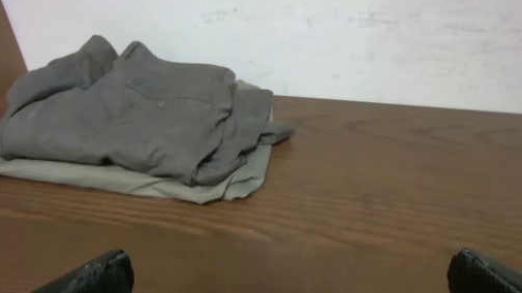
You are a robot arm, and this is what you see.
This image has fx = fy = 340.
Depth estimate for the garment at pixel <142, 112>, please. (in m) 0.429
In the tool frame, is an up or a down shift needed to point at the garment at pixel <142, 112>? down
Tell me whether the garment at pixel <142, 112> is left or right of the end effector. left
